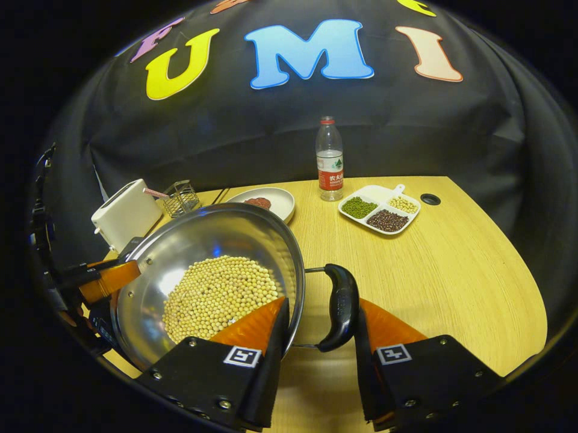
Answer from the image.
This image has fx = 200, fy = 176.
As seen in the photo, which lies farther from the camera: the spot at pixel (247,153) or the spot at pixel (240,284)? the spot at pixel (247,153)
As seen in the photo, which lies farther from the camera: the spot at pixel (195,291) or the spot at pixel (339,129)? the spot at pixel (339,129)
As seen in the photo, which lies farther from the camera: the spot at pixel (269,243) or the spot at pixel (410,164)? the spot at pixel (410,164)
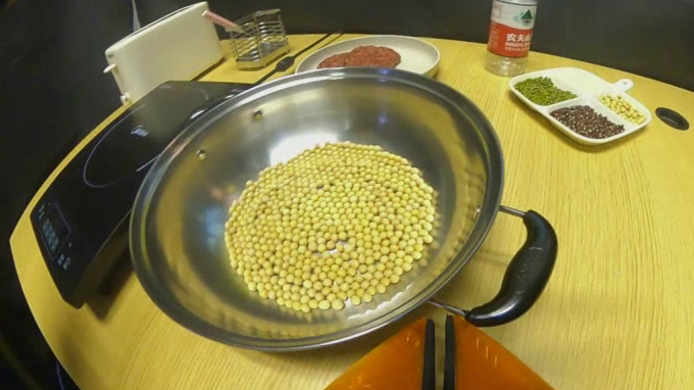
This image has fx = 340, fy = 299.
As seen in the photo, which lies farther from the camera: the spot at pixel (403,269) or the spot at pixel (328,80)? the spot at pixel (328,80)
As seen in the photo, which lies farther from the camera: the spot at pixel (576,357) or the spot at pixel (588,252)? the spot at pixel (588,252)
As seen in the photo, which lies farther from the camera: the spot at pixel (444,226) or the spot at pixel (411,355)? the spot at pixel (444,226)
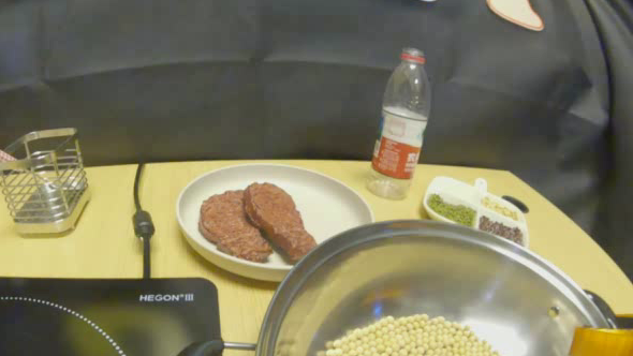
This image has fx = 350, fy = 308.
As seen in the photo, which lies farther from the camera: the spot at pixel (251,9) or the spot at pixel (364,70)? the spot at pixel (364,70)
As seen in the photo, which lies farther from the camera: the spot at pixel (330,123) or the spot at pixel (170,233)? the spot at pixel (330,123)
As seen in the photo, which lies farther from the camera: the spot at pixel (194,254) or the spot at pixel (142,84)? the spot at pixel (142,84)
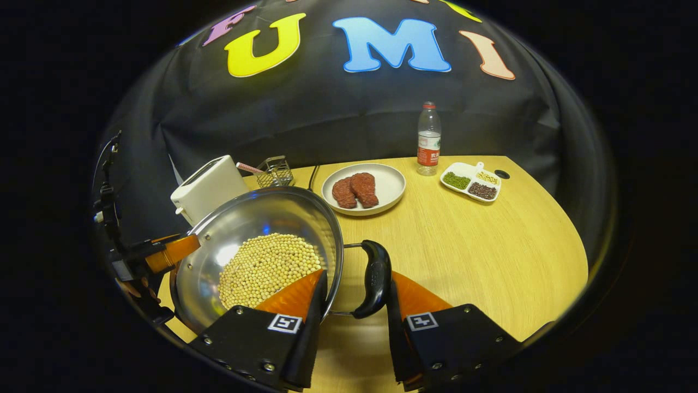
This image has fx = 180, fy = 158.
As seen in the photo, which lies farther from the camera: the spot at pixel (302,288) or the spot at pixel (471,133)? the spot at pixel (471,133)
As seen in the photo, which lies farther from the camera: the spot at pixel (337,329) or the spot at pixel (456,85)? the spot at pixel (456,85)
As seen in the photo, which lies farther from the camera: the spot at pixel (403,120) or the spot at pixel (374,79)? the spot at pixel (403,120)
